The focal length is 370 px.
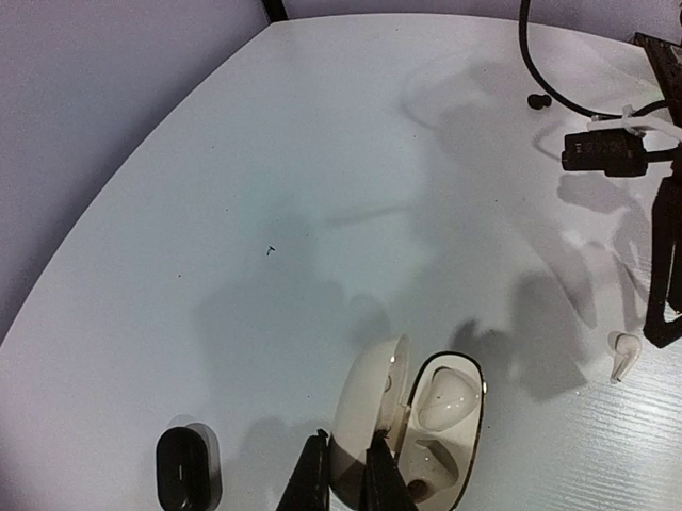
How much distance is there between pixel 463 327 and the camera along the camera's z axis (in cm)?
23.0

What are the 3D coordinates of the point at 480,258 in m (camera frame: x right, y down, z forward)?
(0.109, 0.001, 0.254)

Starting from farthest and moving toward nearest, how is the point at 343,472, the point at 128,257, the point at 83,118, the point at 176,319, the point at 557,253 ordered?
the point at 83,118, the point at 128,257, the point at 176,319, the point at 557,253, the point at 343,472

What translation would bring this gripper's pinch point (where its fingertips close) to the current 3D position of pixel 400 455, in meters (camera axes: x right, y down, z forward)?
(0.019, 0.008, 0.008)

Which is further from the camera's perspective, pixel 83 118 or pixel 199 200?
pixel 83 118

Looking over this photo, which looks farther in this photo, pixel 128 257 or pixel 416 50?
pixel 416 50

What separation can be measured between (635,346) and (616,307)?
1.27 inches

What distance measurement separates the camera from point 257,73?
1.706 ft

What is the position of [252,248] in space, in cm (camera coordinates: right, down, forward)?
(-7.0, -0.7, 31.6)

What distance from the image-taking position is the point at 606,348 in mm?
192

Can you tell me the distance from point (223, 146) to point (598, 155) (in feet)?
1.287

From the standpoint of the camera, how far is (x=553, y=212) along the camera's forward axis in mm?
257

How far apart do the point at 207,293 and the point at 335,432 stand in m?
0.236

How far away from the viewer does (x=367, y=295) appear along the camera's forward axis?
262mm

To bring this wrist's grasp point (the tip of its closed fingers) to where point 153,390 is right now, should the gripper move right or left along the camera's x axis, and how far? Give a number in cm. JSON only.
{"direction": "left", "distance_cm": 14.8}

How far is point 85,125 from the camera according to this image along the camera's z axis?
1.428 ft

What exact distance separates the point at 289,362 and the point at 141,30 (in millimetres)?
563

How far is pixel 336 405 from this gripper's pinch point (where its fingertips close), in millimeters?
139

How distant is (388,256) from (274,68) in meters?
0.399

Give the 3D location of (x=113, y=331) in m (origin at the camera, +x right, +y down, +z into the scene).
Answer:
(-0.212, 0.073, 0.307)

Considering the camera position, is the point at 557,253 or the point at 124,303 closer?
the point at 557,253

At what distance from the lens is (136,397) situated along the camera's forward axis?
26.1 centimetres

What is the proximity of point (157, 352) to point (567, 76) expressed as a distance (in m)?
0.538

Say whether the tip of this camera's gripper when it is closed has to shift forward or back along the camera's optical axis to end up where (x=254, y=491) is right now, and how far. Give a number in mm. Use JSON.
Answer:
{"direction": "forward", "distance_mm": 110}

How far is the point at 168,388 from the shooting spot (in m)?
0.260

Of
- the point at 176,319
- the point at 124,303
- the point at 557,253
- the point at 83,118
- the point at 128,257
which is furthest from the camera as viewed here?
the point at 83,118

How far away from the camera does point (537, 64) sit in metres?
0.371
